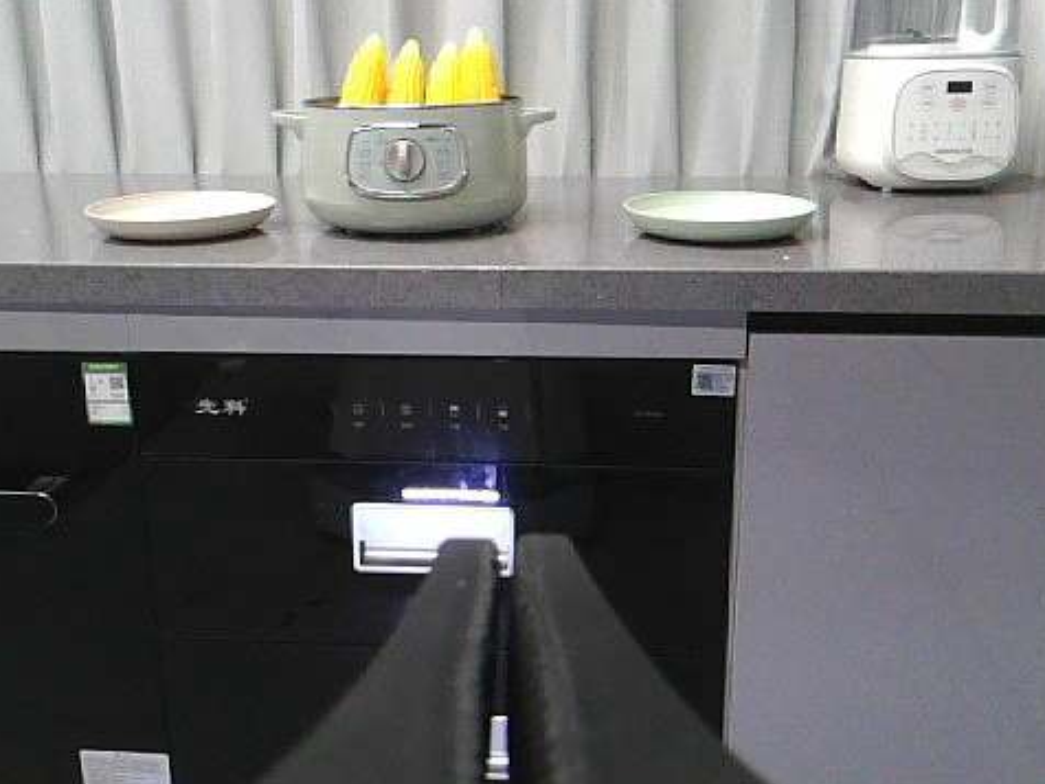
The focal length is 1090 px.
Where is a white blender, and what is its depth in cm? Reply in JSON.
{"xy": [931, 42], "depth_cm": 138.4}
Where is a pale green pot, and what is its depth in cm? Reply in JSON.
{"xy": [411, 161], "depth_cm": 107.3}
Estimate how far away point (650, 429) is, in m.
1.045
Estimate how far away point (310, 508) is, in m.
1.101
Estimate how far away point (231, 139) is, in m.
1.639
